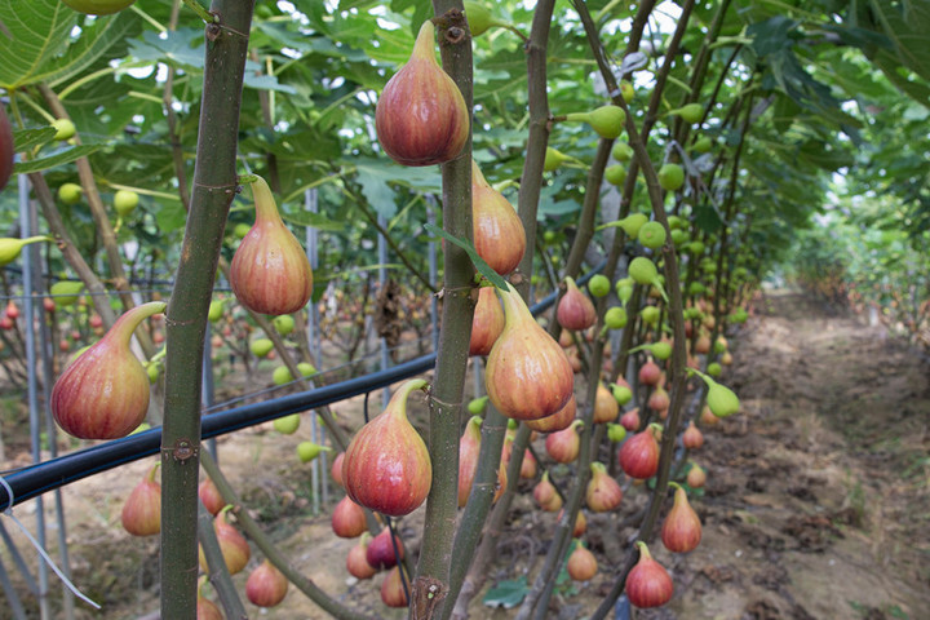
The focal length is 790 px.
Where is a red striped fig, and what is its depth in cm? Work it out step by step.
Position in the image: (421, 109)
Opposite edges: (421, 164), (425, 21)
Span in the image = √((425 − 421)² + (164 − 21)²) = 143 px
Real span ≈ 7.4 cm
Depth = focal length × real span / span in the image = 790 × 7.4 / 143 = 40.9 cm
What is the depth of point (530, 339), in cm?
44.1
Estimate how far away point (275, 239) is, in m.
0.47
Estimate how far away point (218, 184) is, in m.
0.39
